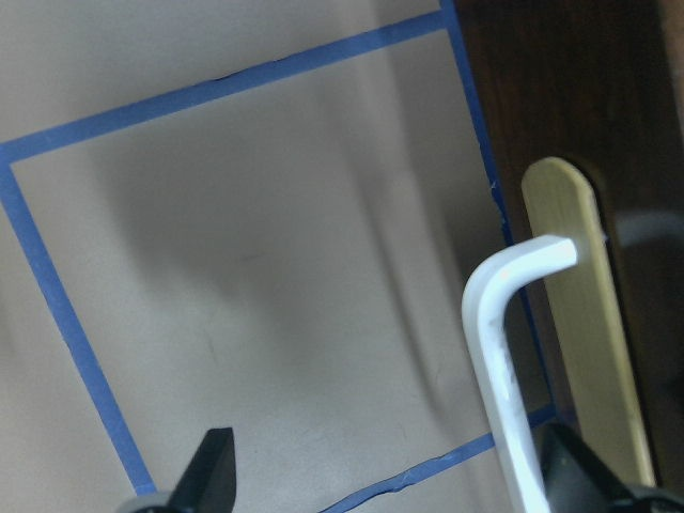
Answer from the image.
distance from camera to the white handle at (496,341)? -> 16.8 centimetres
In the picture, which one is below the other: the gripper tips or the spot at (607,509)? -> the spot at (607,509)
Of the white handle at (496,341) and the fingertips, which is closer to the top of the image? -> the white handle at (496,341)
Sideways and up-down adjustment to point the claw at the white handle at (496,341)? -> right 3.9 centimetres, then up 2.8 centimetres
